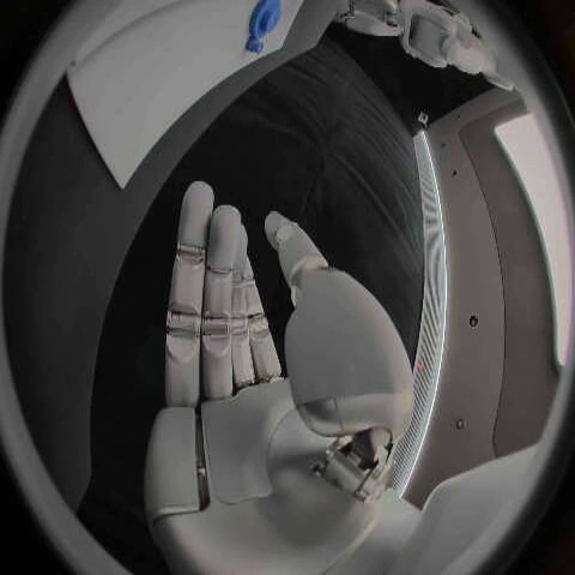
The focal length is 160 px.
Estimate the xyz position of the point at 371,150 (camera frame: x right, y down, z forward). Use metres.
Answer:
(0.702, -0.885, 1.009)

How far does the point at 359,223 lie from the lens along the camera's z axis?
0.86m

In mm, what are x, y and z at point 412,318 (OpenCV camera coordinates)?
(1075, 212, 1093)

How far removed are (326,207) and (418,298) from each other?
117.0cm

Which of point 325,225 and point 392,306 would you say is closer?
point 325,225

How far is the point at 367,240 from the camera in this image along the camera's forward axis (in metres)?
0.88

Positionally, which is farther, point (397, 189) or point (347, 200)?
point (397, 189)

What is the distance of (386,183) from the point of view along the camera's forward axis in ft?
3.44

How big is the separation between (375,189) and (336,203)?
473mm

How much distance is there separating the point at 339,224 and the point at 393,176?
952 mm

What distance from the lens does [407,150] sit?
1.44m

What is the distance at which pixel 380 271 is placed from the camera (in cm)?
92.1

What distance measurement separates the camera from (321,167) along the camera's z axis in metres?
0.74

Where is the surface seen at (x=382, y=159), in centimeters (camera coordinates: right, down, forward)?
(84.2, -87.7, 107.0)

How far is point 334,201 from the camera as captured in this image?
0.77m

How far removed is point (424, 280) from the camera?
4.030 ft

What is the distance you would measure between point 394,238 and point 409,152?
142.4 cm

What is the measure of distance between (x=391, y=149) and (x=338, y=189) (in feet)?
3.67

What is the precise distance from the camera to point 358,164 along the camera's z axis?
0.90 meters

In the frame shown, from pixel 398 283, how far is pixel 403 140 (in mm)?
1695

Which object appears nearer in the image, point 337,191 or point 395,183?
point 337,191
